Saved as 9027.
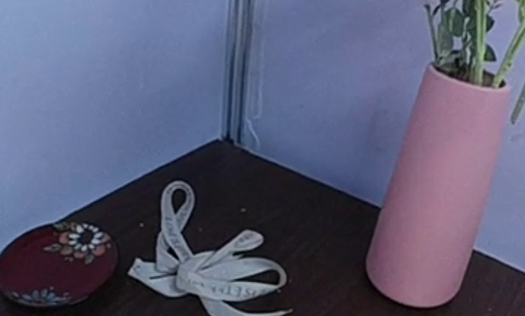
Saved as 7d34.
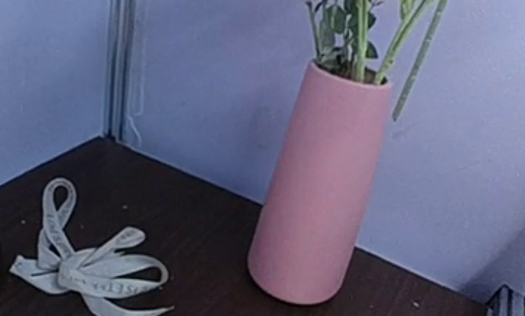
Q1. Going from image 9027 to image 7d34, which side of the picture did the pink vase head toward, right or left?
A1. left

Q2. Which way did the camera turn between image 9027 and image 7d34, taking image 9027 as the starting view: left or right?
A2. right

